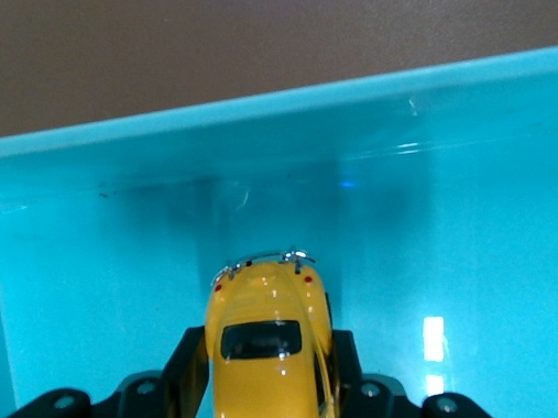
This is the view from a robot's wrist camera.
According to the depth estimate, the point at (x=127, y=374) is 8in from the camera.
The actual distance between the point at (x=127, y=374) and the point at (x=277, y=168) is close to 5in.
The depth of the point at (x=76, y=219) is 8in.
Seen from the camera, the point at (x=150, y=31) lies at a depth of 7in.
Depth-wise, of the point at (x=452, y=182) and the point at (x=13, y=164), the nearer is the point at (x=13, y=164).
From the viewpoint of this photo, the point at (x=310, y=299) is 6in away.
